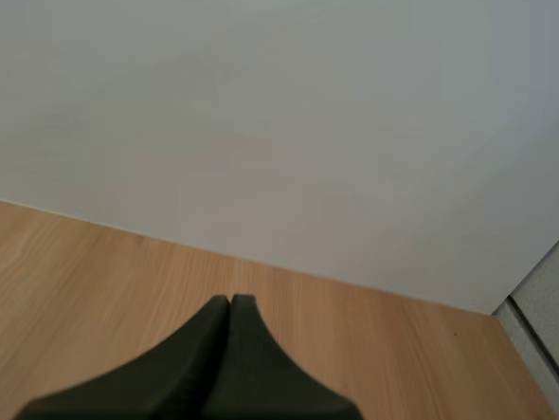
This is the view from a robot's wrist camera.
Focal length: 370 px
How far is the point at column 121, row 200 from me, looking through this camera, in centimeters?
46.9 cm, roughly.
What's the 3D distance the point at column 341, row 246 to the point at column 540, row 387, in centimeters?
About 31.7 cm.
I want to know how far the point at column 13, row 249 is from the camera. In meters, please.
Close to 0.419 m.
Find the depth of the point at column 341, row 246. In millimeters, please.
I'd estimate 503 mm.
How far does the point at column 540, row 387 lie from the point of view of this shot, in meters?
The point at column 540, row 387 sits about 0.481 m away.
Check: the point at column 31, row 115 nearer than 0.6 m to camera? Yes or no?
Yes.
